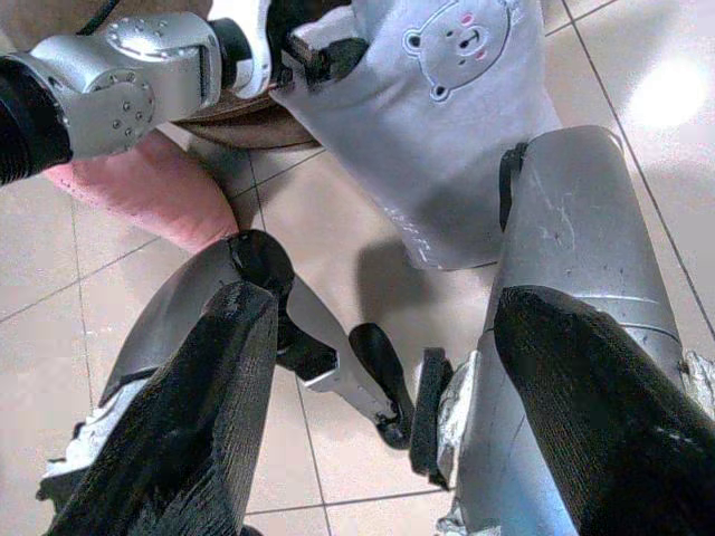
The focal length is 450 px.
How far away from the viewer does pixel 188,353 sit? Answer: 7.3 cm
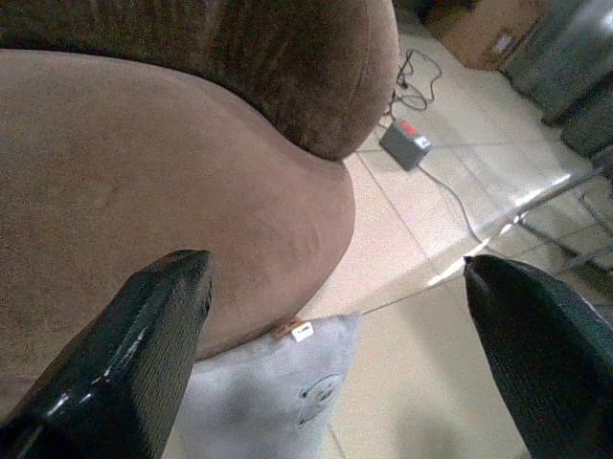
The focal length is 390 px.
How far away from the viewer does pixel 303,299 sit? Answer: 55.0 cm
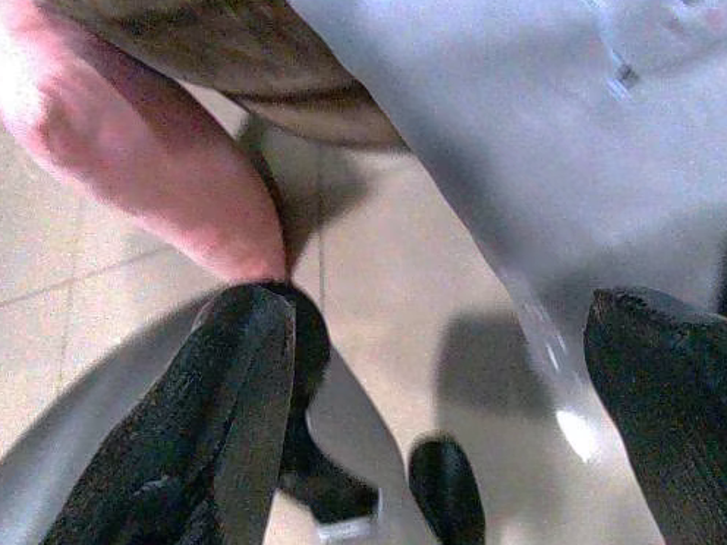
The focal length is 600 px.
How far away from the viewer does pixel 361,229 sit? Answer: 73.1 cm
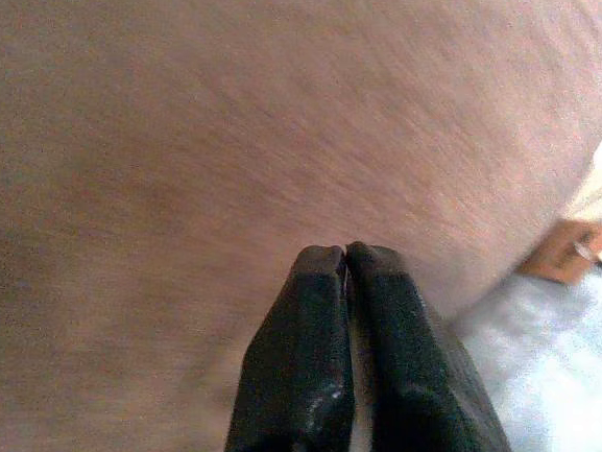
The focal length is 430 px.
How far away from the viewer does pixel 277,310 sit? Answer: 7.4 cm
